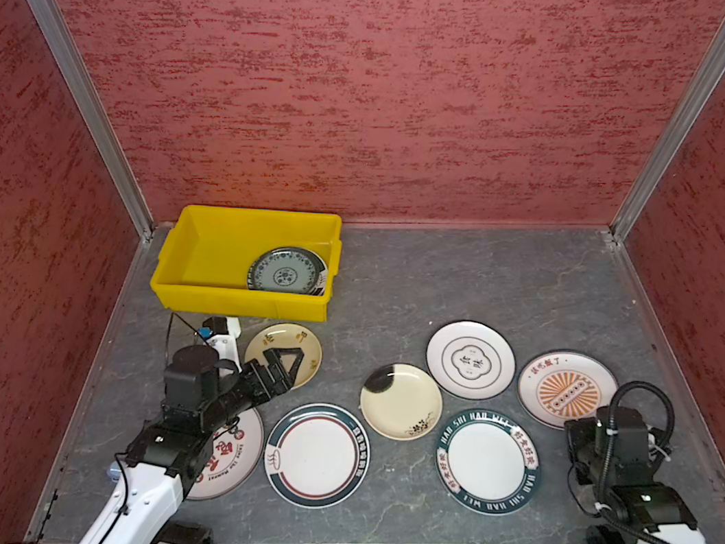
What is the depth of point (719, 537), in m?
0.812
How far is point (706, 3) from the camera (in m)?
0.882
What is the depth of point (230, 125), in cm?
105.9
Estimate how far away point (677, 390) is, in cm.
100.4
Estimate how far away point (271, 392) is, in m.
0.717
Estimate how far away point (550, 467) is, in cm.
87.2
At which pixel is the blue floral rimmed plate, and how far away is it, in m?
(276, 269), 1.138 m
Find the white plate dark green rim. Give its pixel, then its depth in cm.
(319, 286), 110.5 cm
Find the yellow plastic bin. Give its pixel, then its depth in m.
(207, 254), 1.183 m
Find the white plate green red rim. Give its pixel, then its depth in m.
(317, 456), 0.869 m
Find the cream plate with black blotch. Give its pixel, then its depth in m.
(398, 402), 0.938 m
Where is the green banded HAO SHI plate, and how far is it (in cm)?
(488, 462), 87.7 cm
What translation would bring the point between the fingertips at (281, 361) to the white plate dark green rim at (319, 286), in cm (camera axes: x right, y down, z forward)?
3.9, -11.6, 28.5
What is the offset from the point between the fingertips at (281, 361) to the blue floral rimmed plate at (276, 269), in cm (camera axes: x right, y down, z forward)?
-6.4, -15.3, 31.8
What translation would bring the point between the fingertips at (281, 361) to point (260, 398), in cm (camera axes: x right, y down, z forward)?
-1.5, 3.7, -9.9
